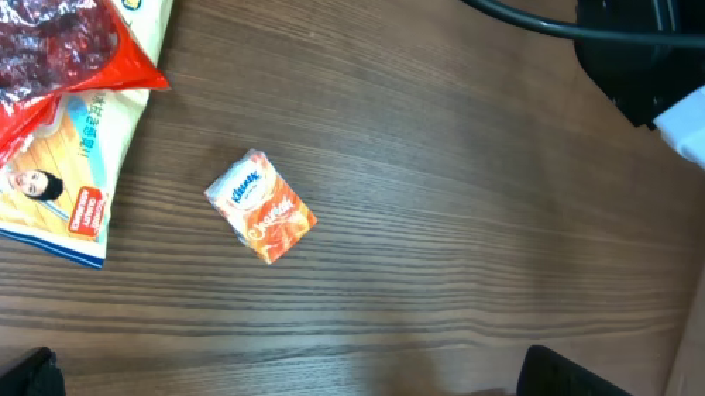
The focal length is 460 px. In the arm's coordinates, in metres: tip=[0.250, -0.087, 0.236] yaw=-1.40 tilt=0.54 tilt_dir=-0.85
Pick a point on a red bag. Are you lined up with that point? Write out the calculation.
Red bag: at (10, 19)
Spot straight below the gripper: (121, 197)
Gap right in the image ≈ -0.054 m
Gap up in the image ≈ 0.101 m
Image right, in the arm's axes = (cos(yaw), sin(yaw)) = (cos(-1.40), sin(-1.40)) = (0.170, -0.985)
Image up, in the arm's axes = (-sin(yaw), cos(yaw)) = (0.985, 0.170)
Move = gap right × image right + gap up × image up = -0.054 × (0.170, -0.985) + 0.101 × (0.985, 0.170) = (0.090, 0.070) m
New position = tip + move = (0.250, -0.087) + (0.090, 0.070) = (0.340, -0.017) m
Length of the move = √(0.090² + 0.070²) = 0.114 m
Lined up (within 0.02 m)? 0.114 ≥ 0.02, so no
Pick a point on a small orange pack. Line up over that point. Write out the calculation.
Small orange pack: at (251, 195)
Spot straight below the gripper: (121, 197)
Gap right in the image ≈ 0.084 m
Gap up in the image ≈ 0.001 m
Image right, in the arm's axes = (cos(yaw), sin(yaw)) = (cos(-1.40), sin(-1.40)) = (0.170, -0.985)
Image up, in the arm's axes = (-sin(yaw), cos(yaw)) = (0.985, 0.170)
Move = gap right × image right + gap up × image up = 0.084 × (0.170, -0.985) + 0.001 × (0.985, 0.170) = (0.015, -0.083) m
New position = tip + move = (0.250, -0.087) + (0.015, -0.083) = (0.265, -0.170) m
Length of the move = √(0.015² + (-0.083)²) = 0.084 m
Lined up before the move (within 0.02 m)? 0.084 ≥ 0.02, so no
